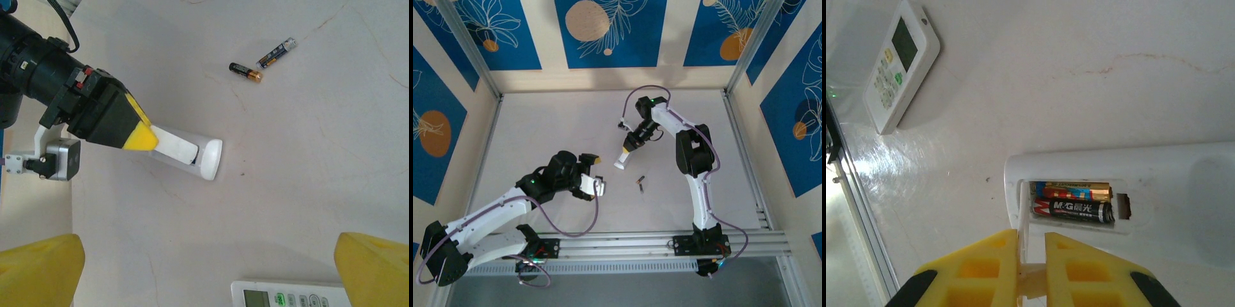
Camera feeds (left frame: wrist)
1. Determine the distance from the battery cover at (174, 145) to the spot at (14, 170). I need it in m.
Just about 0.159 metres.
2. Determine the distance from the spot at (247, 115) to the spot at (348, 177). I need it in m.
Just about 0.118 metres.
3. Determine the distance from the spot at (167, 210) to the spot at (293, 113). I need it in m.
Just about 0.212 metres.
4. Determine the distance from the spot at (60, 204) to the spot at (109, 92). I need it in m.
Just about 0.456 metres.
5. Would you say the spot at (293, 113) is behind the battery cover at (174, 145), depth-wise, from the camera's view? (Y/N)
N
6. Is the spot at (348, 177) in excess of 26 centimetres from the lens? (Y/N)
N
